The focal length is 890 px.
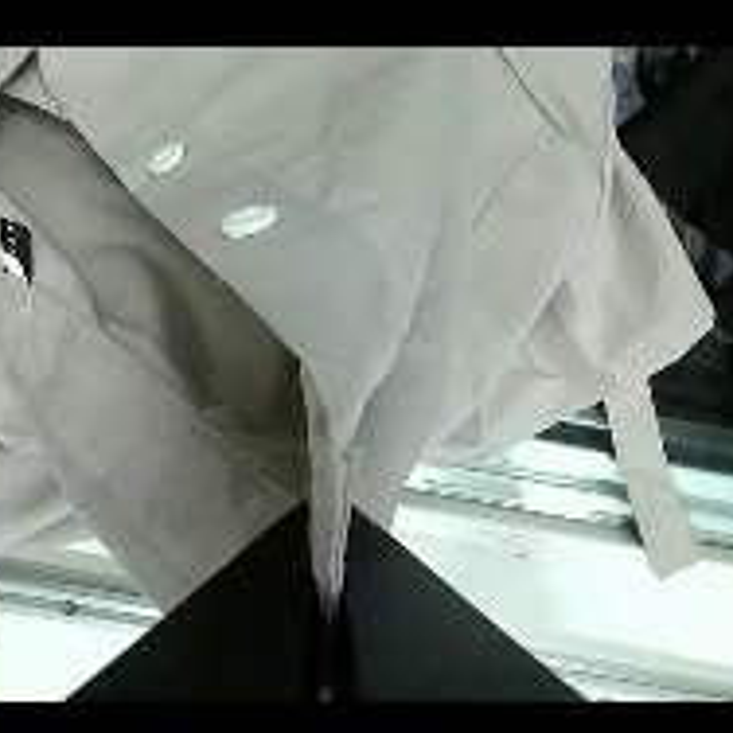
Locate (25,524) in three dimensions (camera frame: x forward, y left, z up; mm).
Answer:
(439, 172, -79)

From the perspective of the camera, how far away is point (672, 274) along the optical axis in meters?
0.392

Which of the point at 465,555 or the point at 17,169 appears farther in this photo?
the point at 465,555

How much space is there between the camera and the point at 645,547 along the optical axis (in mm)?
457

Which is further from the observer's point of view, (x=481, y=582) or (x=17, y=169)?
(x=481, y=582)

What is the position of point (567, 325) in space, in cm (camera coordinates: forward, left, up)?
(39.7, -8.7, 1.8)

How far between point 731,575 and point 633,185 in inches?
8.42

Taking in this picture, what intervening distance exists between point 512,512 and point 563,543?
32 millimetres

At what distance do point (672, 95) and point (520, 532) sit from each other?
21.4 centimetres

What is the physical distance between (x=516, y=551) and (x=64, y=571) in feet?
0.789

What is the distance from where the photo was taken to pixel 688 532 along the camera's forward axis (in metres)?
0.453

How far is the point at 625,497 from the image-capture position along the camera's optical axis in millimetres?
448

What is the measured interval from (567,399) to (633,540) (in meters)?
0.091

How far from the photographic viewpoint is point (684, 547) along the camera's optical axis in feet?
1.491

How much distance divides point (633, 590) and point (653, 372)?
0.127 meters

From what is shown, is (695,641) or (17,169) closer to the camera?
(17,169)

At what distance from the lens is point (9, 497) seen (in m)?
0.427

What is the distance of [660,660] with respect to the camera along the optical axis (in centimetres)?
48.2

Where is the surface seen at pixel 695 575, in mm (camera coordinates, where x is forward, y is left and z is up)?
(463, -169, -107)

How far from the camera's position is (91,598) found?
47.4cm

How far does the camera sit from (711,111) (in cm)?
38.0
